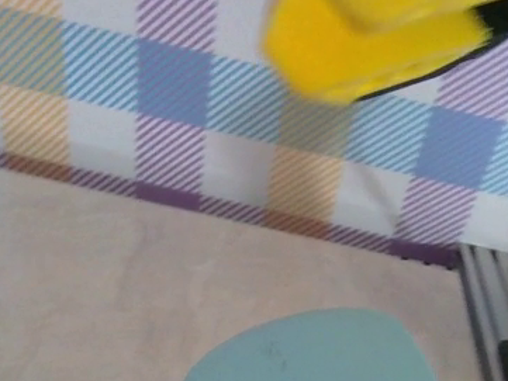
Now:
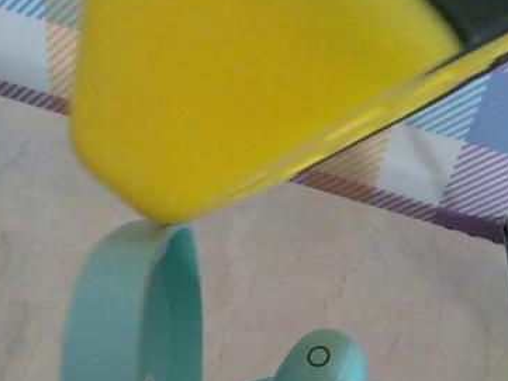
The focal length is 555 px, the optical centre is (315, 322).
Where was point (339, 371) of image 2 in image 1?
moved
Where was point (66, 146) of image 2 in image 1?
[23, 205]
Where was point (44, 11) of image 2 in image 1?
out of view
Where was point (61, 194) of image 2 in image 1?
[21, 255]
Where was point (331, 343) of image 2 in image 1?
moved
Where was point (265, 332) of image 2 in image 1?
out of view
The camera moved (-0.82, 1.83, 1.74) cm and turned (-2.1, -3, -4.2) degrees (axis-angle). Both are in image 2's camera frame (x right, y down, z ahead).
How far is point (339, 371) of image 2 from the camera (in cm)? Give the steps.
Same point in image 1: it moved, so can't triangulate
Depth by eye ≈ 9.4 cm
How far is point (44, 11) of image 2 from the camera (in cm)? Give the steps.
Same point in image 1: out of view, so can't triangulate
Depth by eye ≈ 65.7 cm
